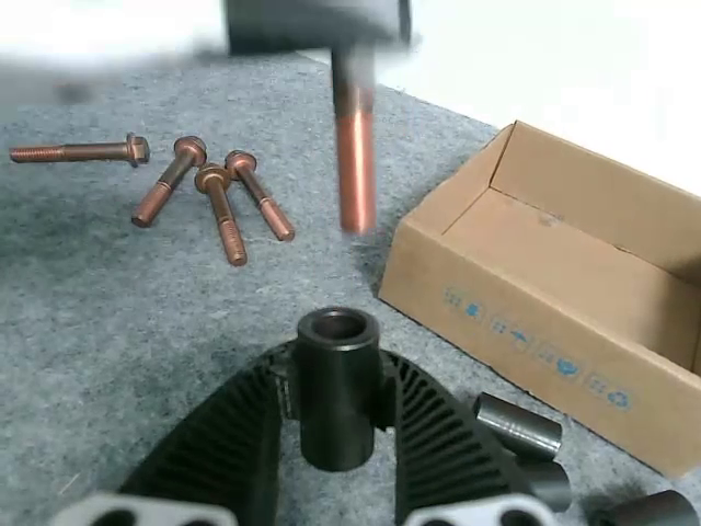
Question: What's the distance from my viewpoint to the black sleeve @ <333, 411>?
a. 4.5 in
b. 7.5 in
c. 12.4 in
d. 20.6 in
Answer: a.

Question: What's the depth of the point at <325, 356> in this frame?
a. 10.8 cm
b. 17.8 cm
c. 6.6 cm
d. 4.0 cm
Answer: a.

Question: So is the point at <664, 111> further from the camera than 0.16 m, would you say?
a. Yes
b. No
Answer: a.

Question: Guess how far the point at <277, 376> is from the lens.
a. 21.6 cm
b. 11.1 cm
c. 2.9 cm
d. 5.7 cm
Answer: b.

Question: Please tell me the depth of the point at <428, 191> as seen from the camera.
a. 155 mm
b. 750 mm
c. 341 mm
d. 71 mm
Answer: c.

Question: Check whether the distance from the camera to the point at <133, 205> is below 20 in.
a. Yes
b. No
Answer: a.

